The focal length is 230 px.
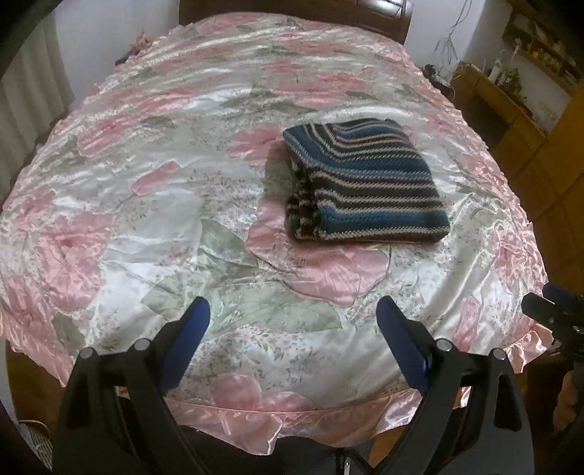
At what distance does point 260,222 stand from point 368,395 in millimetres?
292

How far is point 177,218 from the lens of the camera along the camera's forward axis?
1.021ft

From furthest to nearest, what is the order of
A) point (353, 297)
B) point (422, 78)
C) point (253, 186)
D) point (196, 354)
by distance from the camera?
point (422, 78)
point (253, 186)
point (353, 297)
point (196, 354)

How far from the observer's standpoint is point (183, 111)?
0.46 m

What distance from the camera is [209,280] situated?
282mm

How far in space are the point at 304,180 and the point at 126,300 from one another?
31.5cm

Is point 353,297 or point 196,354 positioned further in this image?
point 353,297

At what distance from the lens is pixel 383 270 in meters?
0.31

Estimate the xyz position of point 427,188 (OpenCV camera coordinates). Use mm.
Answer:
(238, -93, 338)

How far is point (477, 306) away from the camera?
288mm

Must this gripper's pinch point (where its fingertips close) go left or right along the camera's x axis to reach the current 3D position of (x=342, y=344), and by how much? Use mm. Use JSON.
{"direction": "right", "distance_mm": 63}

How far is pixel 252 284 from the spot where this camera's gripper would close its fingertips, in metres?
0.17

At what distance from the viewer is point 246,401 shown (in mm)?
220

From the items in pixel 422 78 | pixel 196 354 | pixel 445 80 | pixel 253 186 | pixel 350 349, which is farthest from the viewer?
pixel 445 80

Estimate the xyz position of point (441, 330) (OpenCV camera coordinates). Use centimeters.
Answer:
(22.7, 13.7, 27.1)

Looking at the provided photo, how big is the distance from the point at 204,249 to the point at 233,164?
180 millimetres

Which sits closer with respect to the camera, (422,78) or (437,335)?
(437,335)

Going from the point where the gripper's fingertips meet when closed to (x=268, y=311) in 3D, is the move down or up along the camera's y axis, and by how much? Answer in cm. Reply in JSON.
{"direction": "down", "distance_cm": 5.3}

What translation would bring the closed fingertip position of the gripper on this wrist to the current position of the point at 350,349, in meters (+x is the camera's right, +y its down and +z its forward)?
(0.074, 0.103, 0.127)

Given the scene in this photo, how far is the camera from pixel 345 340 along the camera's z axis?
0.861ft

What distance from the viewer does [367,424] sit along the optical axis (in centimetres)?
21.7

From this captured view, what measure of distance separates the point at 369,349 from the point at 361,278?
10.0 centimetres

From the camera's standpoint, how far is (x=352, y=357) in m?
0.25

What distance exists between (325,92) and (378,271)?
585 mm

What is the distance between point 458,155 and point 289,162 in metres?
0.51

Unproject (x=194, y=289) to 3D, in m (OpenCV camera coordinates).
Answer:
(-0.128, 0.064, 0.270)

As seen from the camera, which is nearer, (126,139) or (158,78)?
(126,139)
